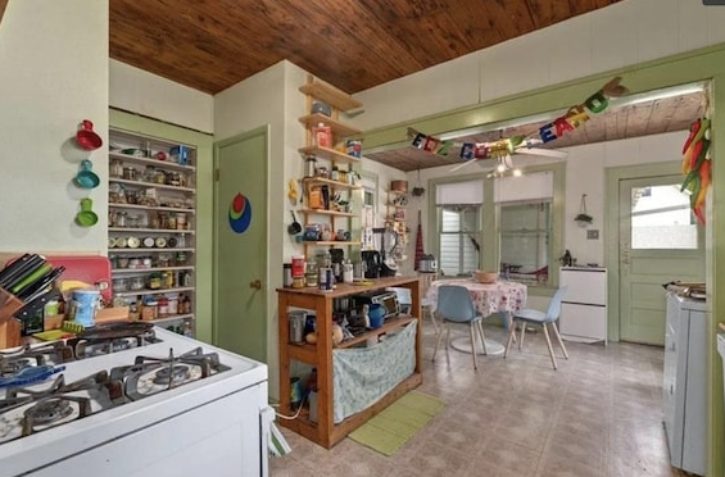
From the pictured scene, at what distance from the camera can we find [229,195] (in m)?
2.88

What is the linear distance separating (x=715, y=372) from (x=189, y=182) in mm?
3642

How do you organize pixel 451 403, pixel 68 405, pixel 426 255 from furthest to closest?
1. pixel 426 255
2. pixel 451 403
3. pixel 68 405

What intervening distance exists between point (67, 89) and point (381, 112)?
2044 millimetres

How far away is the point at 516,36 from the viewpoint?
7.35ft

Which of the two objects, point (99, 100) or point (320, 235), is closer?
point (99, 100)

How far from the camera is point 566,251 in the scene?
4.45 meters

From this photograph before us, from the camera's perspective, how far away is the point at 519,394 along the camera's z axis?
271cm

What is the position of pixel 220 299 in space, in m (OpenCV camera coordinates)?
(-1.27, 0.54, 2.96)

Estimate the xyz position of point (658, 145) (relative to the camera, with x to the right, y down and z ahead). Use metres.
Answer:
(3.38, -1.06, 4.01)

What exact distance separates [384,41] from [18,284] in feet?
7.48

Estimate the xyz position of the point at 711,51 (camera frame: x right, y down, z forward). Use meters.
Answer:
(1.67, -0.89, 1.70)

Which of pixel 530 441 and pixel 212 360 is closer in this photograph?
pixel 212 360

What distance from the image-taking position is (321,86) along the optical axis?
252cm

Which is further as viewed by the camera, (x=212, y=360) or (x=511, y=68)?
(x=511, y=68)

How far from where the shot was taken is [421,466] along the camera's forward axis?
1829 mm

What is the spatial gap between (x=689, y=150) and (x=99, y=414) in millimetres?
2712

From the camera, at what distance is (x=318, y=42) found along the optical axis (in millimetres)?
2267

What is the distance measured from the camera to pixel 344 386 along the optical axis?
2.13 m

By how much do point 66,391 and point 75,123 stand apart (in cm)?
141

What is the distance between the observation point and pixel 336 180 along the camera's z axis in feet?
8.85

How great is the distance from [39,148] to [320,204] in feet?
5.06

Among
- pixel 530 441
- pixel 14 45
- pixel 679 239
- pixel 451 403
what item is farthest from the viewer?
pixel 679 239
